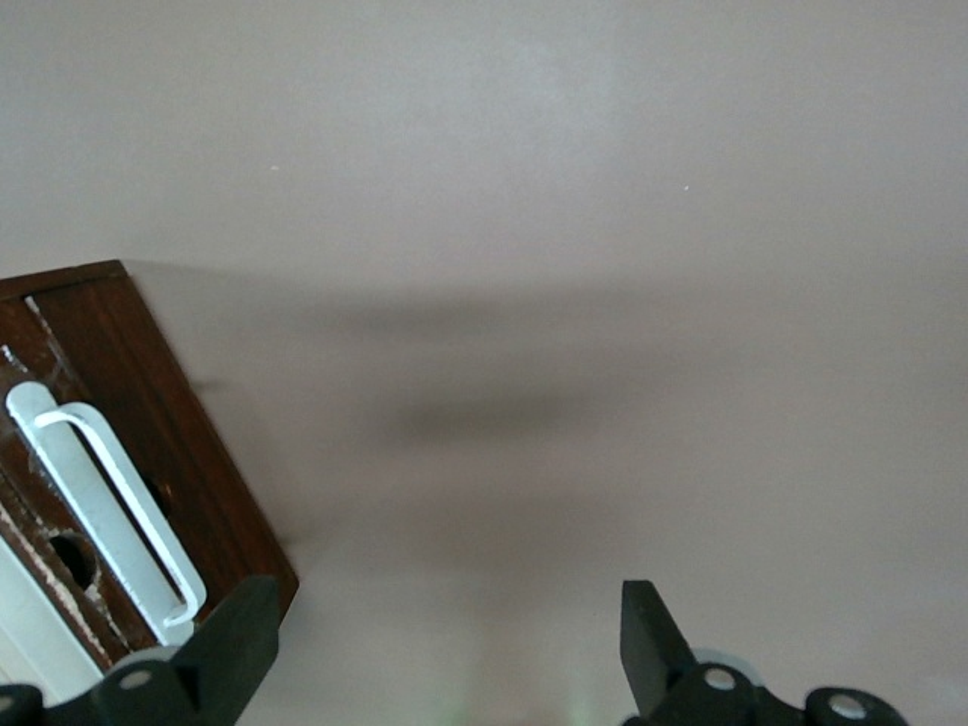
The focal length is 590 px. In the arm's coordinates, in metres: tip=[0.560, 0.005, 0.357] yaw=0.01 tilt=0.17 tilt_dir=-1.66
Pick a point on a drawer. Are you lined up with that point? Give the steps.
Drawer: at (142, 440)
Spot straight below the gripper: (478, 295)
Error right in the image ≈ -0.258 m
Error up in the image ≈ -0.091 m
Image right, in the arm's axes = (cos(yaw), sin(yaw)) = (cos(0.01), sin(0.01)) = (1.000, 0.010)
Image up, in the arm's axes = (-sin(yaw), cos(yaw)) = (-0.010, 1.000)
Move = error right × image right + error up × image up = -0.258 × (1.000, 0.010) + (-0.091) × (-0.010, 1.000) = (-0.257, -0.094) m
Goal = tip + move = (0.560, 0.005) + (-0.257, -0.094) = (0.303, -0.089) m
Length of the move = √((-0.257)² + (-0.094)²) = 0.274 m
Lined up (within 0.02 m)? 0.274 ≥ 0.02, so no
